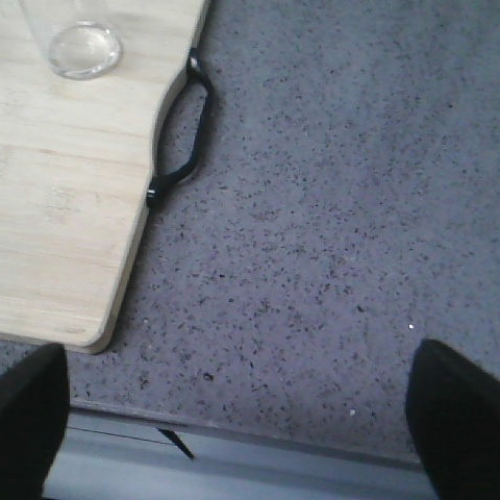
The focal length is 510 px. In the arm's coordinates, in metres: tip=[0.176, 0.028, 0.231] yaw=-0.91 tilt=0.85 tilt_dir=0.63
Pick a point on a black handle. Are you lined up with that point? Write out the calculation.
Black handle: pixel (204, 122)
Where the gripper would land if lowered straight down: (241, 444)
Offset right in the picture ≈ -0.018 m
Offset up in the picture ≈ 0.172 m
Picture right, in the arm's axes = (cos(yaw), sin(yaw)) = (cos(-0.91), sin(-0.91)) = (0.614, -0.790)
Picture up, in the arm's axes = (-sin(yaw), cos(yaw)) = (0.790, 0.614)
Move = offset right × picture right + offset up × picture up = -0.018 × (0.614, -0.790) + 0.172 × (0.790, 0.614) = (0.125, 0.120) m
Goal = tip + move = (0.176, 0.028) + (0.125, 0.120) = (0.301, 0.148) m
Distance to move = √(0.125² + 0.120²) = 0.173 m
Lined up (within 0.02 m)? 0.173 ≥ 0.02, so no
